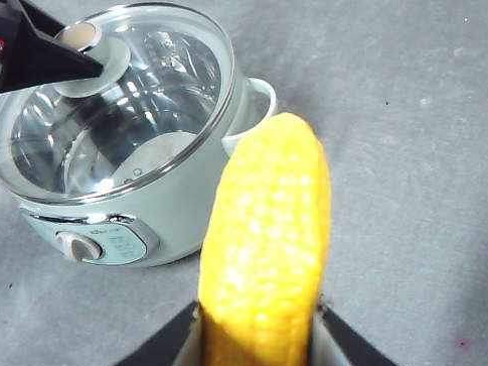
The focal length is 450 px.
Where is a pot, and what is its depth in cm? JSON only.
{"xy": [184, 200], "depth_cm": 38.4}
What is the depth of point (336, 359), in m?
0.099
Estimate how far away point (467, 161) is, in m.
0.454
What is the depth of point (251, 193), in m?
0.117
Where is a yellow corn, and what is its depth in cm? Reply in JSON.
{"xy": [269, 257], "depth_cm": 11.4}
